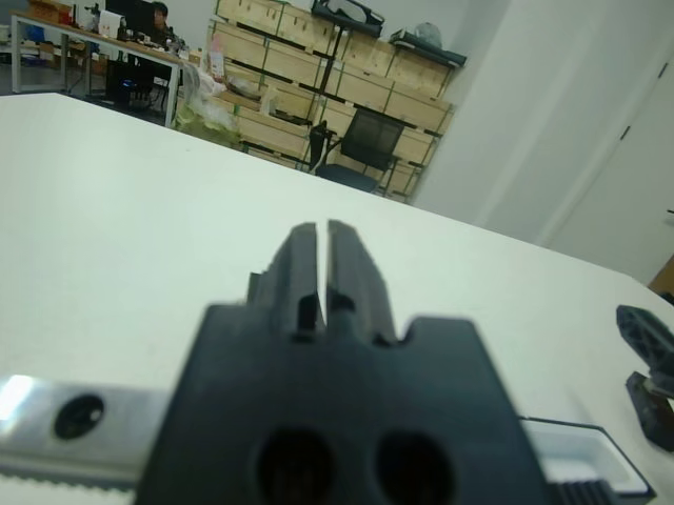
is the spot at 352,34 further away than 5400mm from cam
no

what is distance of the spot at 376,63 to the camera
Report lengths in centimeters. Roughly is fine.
267cm

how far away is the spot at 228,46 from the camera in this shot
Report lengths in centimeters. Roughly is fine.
258cm

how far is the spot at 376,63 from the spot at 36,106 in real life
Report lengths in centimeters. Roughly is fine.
275cm

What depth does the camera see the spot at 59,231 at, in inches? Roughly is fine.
10in

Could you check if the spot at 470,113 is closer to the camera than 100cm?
no

